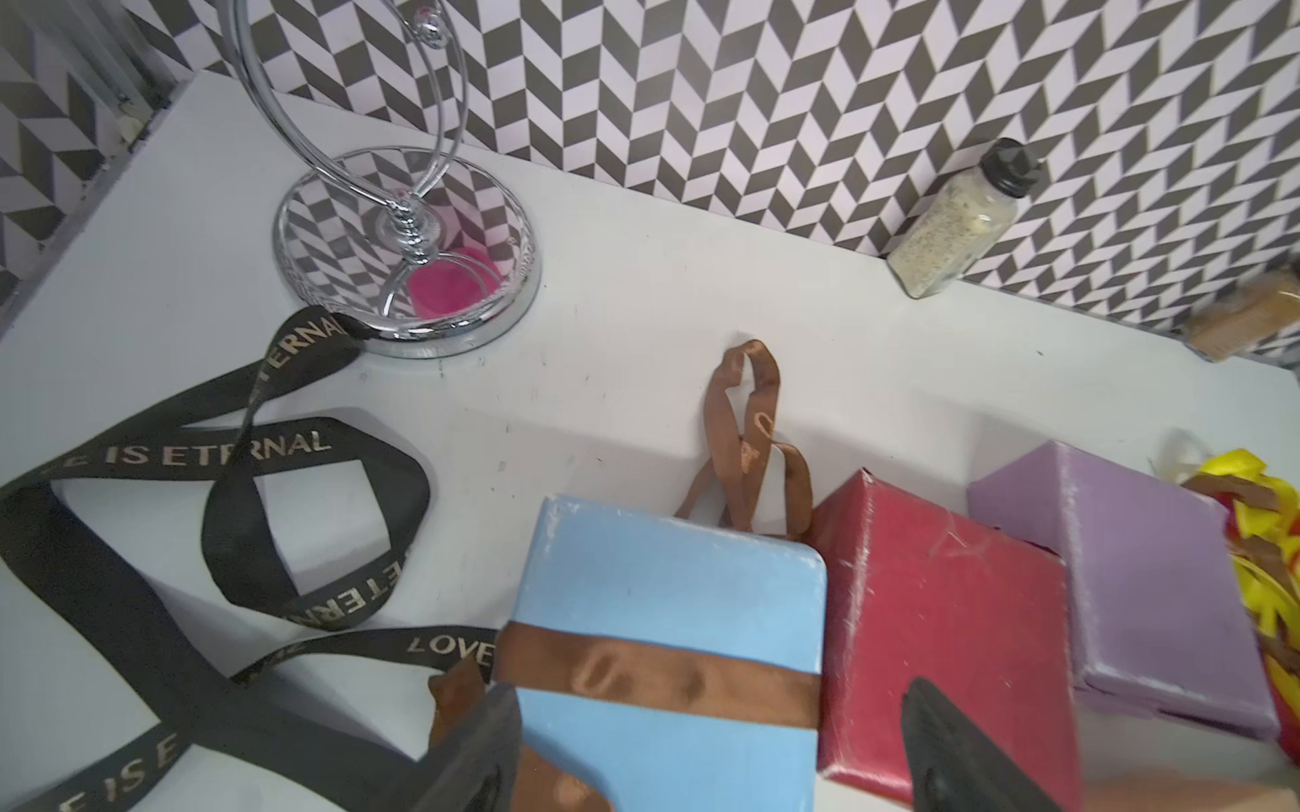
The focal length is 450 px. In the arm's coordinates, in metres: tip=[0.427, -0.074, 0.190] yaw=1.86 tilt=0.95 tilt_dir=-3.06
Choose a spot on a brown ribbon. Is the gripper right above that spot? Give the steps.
Brown ribbon: at (611, 669)
Where the gripper would land: (607, 670)
Error right in the image ≈ 0.001 m
Error up in the image ≈ 0.001 m
Image right, in the arm's axes = (cos(yaw), sin(yaw)) = (cos(1.86), sin(1.86)) = (-0.285, 0.958)
Image up, in the arm's axes = (-sin(yaw), cos(yaw)) = (-0.958, -0.285)
Move = error right × image right + error up × image up = 0.001 × (-0.285, 0.958) + 0.001 × (-0.958, -0.285) = (-0.001, 0.001) m
Goal = tip + move = (0.427, -0.074) + (-0.001, 0.001) = (0.426, -0.073) m
Distance to move = √((-0.001)² + 0.001²) = 0.001 m
Lined up (within 0.02 m)? 0.001 < 0.02, so yes
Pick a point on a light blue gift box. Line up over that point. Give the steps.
Light blue gift box: at (625, 573)
Where the gripper would land: (607, 670)
Error right in the image ≈ 0.005 m
Error up in the image ≈ 0.035 m
Image right, in the arm's axes = (cos(yaw), sin(yaw)) = (cos(1.86), sin(1.86)) = (-0.285, 0.958)
Image up, in the arm's axes = (-sin(yaw), cos(yaw)) = (-0.958, -0.285)
Move = error right × image right + error up × image up = 0.005 × (-0.285, 0.958) + 0.035 × (-0.958, -0.285) = (-0.035, -0.005) m
Goal = tip + move = (0.427, -0.074) + (-0.035, -0.005) = (0.392, -0.079) m
Distance to move = √((-0.035)² + (-0.005)²) = 0.035 m
Already lined up (within 0.02 m)? 0.035 ≥ 0.02, so no
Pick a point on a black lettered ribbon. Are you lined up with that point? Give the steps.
Black lettered ribbon: at (210, 712)
Where the gripper would land: (607, 670)
Error right in the image ≈ -0.165 m
Error up in the image ≈ -0.015 m
Image right, in the arm's axes = (cos(yaw), sin(yaw)) = (cos(1.86), sin(1.86)) = (-0.285, 0.958)
Image up, in the arm's axes = (-sin(yaw), cos(yaw)) = (-0.958, -0.285)
Move = error right × image right + error up × image up = -0.165 × (-0.285, 0.958) + (-0.015) × (-0.958, -0.285) = (0.061, -0.154) m
Goal = tip + move = (0.427, -0.074) + (0.061, -0.154) = (0.488, -0.228) m
Distance to move = √(0.061² + (-0.154)²) = 0.166 m
Lined up (within 0.02 m)? 0.166 ≥ 0.02, so no
